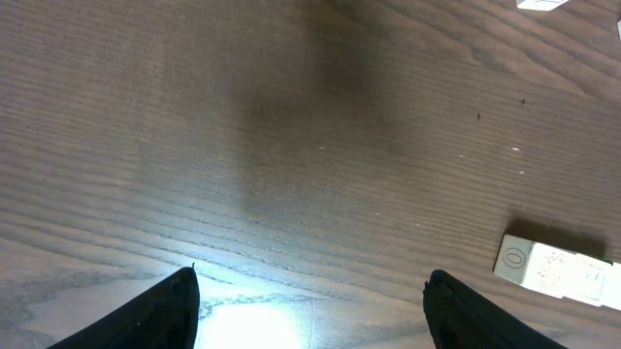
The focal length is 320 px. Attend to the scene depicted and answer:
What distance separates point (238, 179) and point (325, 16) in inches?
4.80

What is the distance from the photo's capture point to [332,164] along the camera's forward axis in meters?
0.21

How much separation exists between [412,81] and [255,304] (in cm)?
18.4

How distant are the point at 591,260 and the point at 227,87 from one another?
0.861 feet

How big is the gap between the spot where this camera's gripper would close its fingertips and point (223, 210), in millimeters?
120

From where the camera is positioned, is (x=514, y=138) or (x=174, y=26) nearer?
(x=174, y=26)

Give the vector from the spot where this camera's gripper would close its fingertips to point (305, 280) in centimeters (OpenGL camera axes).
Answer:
(-0.4, -3.6, -11.3)

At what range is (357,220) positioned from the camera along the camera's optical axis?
21.3cm

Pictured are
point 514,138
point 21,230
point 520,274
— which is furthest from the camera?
point 514,138

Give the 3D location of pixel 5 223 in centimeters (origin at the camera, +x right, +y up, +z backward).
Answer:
(-18.0, -2.8, -18.3)

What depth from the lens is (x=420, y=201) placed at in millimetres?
219

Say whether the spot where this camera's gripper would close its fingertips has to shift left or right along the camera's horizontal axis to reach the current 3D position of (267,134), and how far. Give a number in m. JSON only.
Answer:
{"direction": "left", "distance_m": 0.029}

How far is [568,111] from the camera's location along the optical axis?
23.6cm

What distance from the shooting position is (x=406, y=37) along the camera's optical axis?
0.711ft

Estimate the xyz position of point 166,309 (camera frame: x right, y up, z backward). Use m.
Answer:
(-0.036, -0.033, -0.076)

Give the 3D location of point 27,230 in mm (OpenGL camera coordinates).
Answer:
(-169, -33, -184)

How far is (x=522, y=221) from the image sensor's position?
0.23 m

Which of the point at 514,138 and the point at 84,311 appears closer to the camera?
the point at 84,311

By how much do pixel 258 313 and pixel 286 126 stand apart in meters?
0.12

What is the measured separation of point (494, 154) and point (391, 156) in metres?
0.08

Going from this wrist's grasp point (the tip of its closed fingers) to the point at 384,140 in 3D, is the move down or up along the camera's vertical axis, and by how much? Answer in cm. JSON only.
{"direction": "up", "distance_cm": 5.8}

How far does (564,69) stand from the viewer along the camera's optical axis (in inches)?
9.25

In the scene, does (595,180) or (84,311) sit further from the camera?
(595,180)

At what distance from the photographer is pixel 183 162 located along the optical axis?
7.73 inches

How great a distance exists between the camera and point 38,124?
0.604 feet

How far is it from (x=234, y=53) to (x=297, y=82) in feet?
0.14

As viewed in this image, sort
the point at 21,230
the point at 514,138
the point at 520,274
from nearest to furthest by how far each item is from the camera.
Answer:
the point at 21,230
the point at 520,274
the point at 514,138
